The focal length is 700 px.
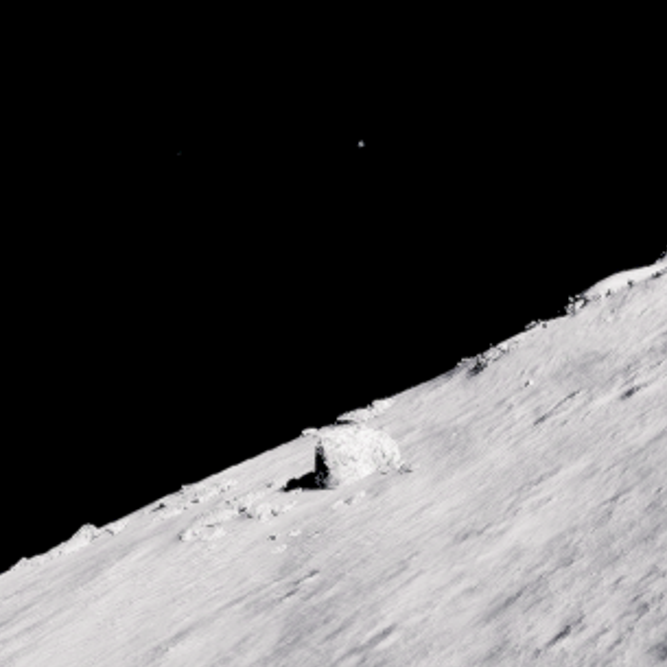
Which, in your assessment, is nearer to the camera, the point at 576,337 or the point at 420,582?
the point at 420,582

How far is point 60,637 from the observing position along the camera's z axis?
2253cm

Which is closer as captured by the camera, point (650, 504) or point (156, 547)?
point (650, 504)

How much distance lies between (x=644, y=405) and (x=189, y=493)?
2286 cm

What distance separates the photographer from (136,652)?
18.7 metres

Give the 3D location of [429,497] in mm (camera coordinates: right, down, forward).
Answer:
(2827, 5065, 21488)

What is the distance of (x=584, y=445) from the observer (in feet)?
63.7

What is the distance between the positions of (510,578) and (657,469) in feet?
13.9

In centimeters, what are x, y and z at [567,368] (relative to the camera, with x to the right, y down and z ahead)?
(1014, 167, 3180)

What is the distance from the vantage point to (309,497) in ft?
90.1

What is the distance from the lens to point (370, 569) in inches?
695

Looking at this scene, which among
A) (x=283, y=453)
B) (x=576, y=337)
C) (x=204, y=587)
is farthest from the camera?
(x=283, y=453)

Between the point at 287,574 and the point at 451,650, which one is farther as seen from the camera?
the point at 287,574

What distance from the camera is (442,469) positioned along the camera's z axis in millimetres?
24088

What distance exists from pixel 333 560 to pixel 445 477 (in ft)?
17.2

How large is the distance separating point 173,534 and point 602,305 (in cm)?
2520

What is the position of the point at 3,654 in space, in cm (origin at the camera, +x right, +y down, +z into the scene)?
(-1147, 1120, 2310)

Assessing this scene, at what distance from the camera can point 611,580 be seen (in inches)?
445

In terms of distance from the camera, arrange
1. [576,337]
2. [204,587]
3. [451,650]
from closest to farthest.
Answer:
[451,650] → [204,587] → [576,337]

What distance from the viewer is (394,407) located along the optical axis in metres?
42.7

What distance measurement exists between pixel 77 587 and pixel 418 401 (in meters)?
20.9

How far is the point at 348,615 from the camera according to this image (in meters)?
15.3

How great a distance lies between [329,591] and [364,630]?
3302 millimetres
